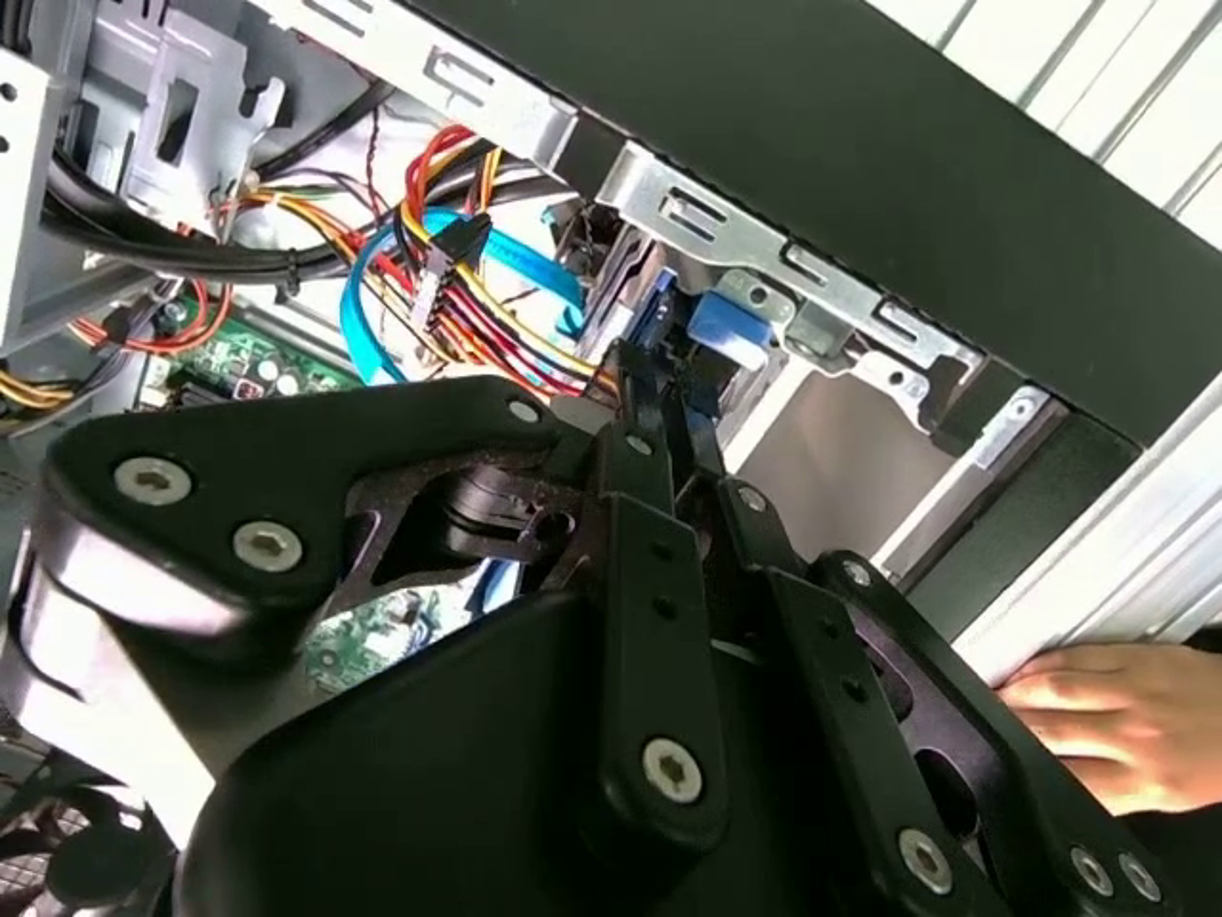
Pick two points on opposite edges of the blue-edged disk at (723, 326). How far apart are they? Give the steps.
True size: about 1.7 cm
Endpoints: (693, 310), (767, 350)
Size in pixels = sqrt((767 - 693)^2 + (350 - 310)^2) = 84 px
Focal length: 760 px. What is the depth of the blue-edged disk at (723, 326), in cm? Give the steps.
Depth = focal length * true size / size in pixels = 760 * 1.7 / 84 = 15.4 cm
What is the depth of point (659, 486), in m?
0.111
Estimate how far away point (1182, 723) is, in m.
0.355
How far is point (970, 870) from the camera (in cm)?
6.8
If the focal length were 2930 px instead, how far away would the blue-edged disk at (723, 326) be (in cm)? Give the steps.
Depth = focal length * true size / size in pixels = 2930 * 1.7 / 84 = 59.3 cm
